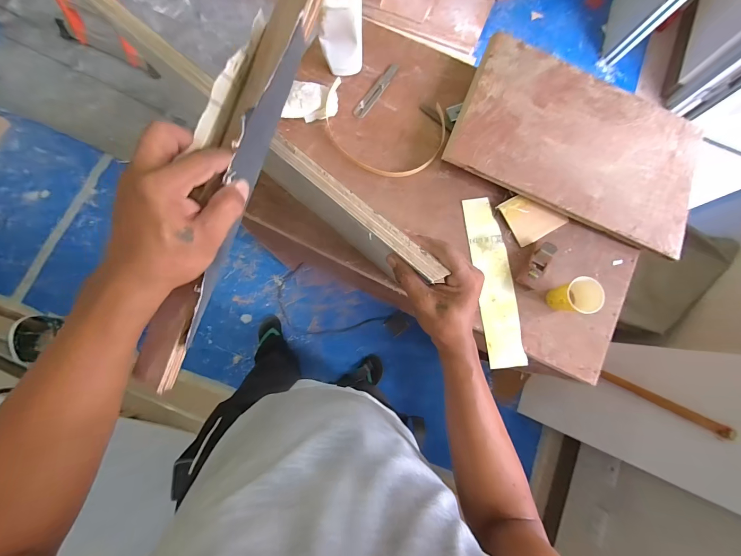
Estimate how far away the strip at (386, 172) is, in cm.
73.6
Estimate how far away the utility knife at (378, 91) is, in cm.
78.3
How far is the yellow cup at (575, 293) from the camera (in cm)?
64.0
